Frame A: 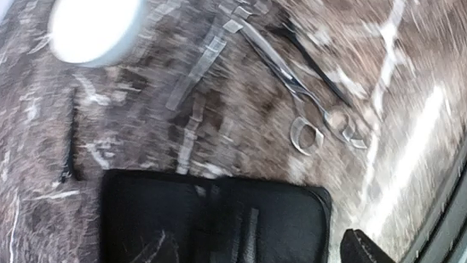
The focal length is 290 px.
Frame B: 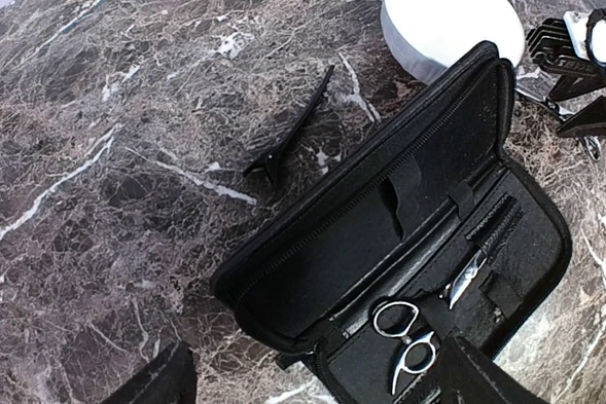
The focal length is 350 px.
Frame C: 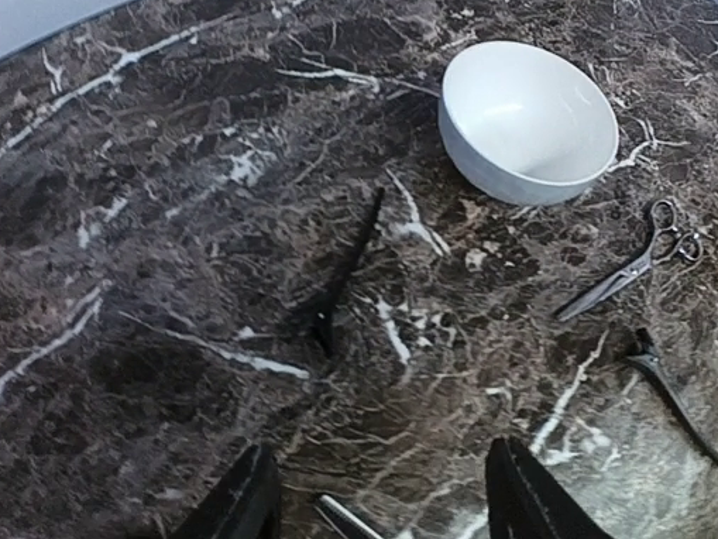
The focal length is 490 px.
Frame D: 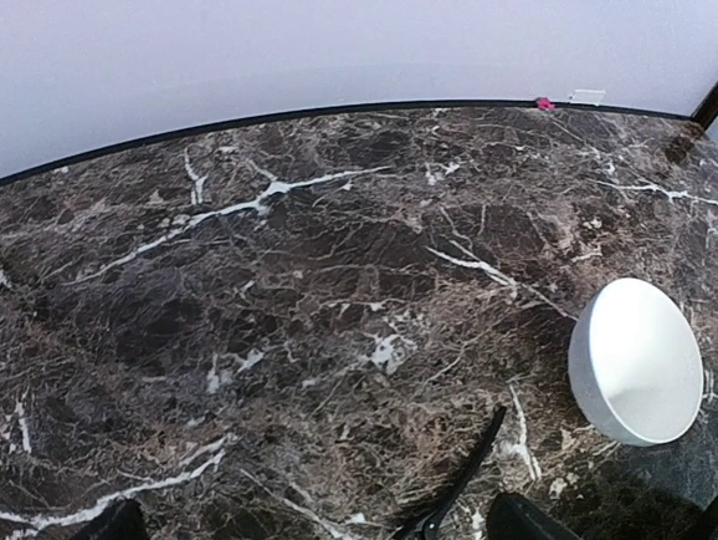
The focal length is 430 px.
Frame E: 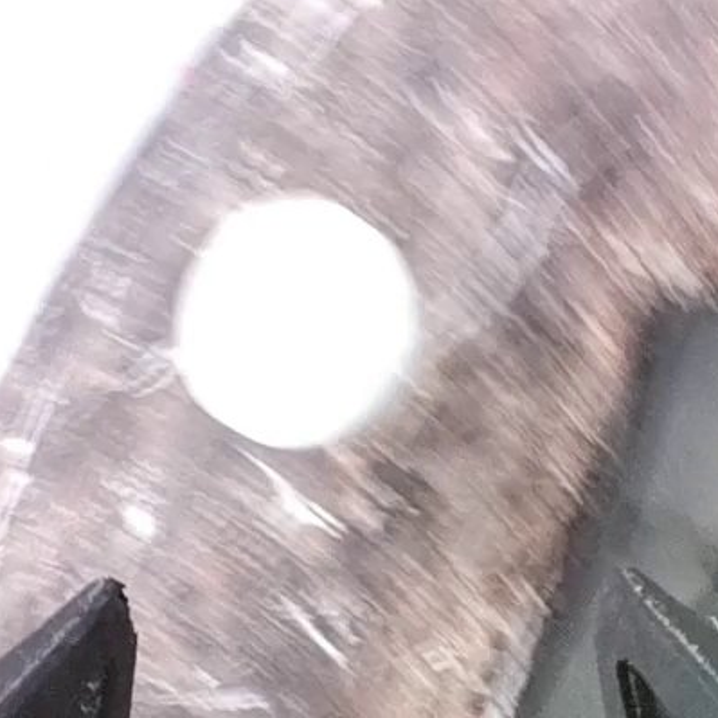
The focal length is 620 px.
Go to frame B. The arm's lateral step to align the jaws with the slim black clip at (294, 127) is 1.5 cm left.
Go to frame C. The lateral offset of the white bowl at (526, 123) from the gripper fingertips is 10.3 cm right.
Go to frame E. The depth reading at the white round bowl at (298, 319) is 30.1 cm.
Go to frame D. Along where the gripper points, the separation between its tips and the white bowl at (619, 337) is 17.1 cm.
